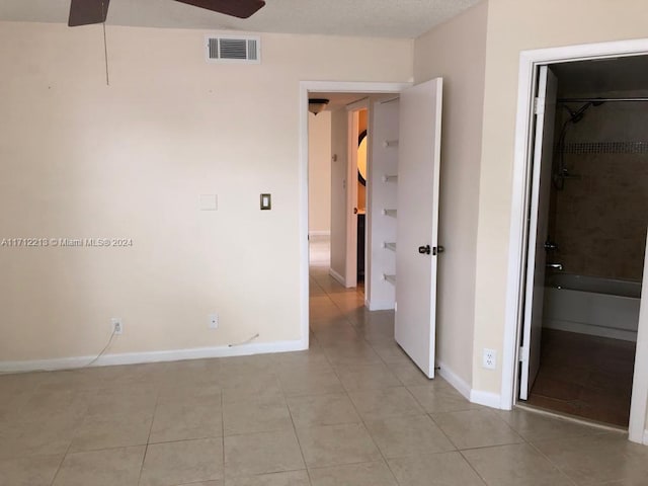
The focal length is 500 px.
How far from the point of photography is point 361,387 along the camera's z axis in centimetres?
334

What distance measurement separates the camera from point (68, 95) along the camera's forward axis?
11.1 ft

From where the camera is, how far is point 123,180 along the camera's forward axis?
3.54 m

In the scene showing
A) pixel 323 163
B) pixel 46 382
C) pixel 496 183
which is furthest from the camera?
pixel 323 163

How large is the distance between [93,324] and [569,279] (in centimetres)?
431

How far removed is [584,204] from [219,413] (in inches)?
159

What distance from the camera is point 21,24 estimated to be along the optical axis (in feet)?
10.7

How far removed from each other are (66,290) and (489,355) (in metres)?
2.90

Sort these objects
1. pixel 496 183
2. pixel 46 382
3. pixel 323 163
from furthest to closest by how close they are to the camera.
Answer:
pixel 323 163 > pixel 46 382 > pixel 496 183

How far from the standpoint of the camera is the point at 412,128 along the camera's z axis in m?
3.54

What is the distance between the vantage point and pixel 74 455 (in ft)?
8.36

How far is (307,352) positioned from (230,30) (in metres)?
2.44

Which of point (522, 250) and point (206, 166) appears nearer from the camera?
point (522, 250)

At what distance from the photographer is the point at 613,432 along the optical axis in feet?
9.08

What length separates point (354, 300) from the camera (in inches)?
216

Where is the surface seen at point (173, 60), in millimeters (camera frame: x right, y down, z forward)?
(-1047, -1272, 3494)

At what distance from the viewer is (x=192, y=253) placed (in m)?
3.72

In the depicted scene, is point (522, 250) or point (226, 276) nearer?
point (522, 250)

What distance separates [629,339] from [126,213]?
417 centimetres

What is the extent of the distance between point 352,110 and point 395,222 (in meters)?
1.40

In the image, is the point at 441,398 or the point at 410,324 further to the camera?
the point at 410,324

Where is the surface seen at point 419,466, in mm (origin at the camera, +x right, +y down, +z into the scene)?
(468, 1093, 2457)

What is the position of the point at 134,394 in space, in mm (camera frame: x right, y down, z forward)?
(-1218, 971, 3221)
